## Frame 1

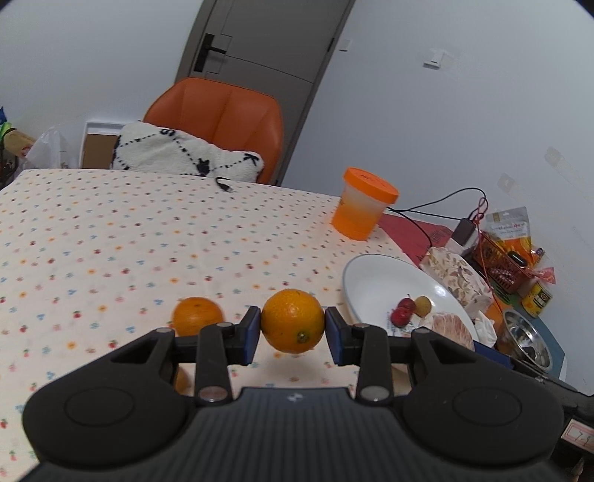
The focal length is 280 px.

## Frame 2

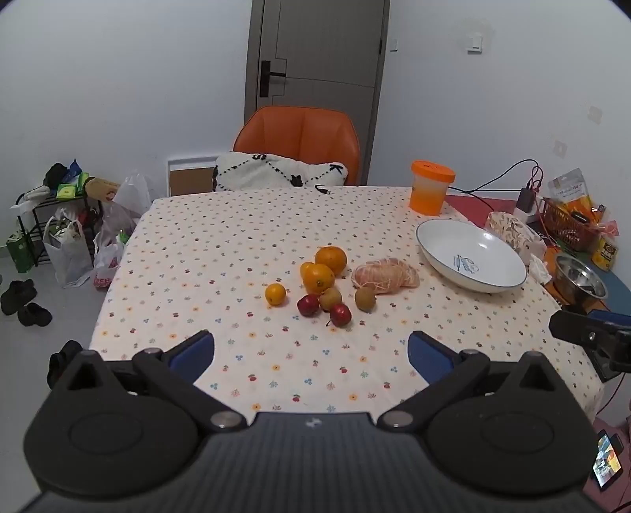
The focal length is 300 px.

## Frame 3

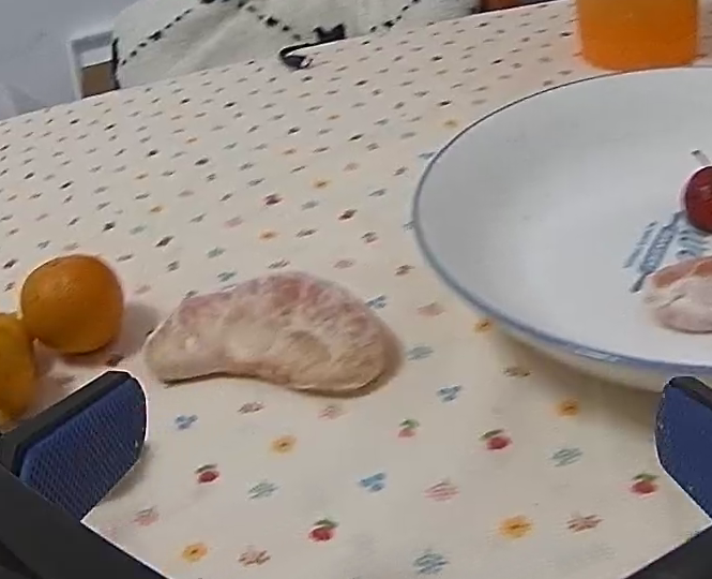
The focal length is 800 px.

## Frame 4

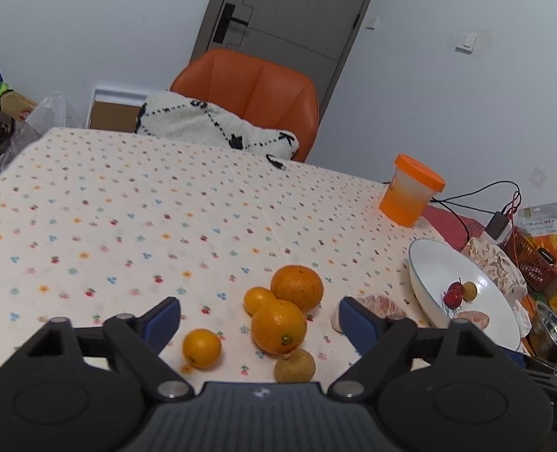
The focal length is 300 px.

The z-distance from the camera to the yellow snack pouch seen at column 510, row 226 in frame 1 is 64.1 centimeters.
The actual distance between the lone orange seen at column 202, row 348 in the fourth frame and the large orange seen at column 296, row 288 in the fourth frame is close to 8.9 centimeters.
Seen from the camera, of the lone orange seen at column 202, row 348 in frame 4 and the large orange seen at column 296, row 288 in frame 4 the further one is the large orange.
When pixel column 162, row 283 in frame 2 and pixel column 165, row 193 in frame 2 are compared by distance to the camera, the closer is pixel column 162, row 283 in frame 2.
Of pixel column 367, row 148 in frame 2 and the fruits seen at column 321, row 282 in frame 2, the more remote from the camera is pixel column 367, row 148 in frame 2.
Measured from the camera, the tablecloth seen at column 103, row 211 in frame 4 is 25.6 centimeters away.
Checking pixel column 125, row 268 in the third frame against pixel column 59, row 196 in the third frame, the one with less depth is pixel column 125, row 268 in the third frame.
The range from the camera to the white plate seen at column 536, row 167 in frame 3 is 32.4 centimeters.
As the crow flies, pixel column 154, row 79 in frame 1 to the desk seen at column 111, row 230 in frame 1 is 140.4 centimeters.
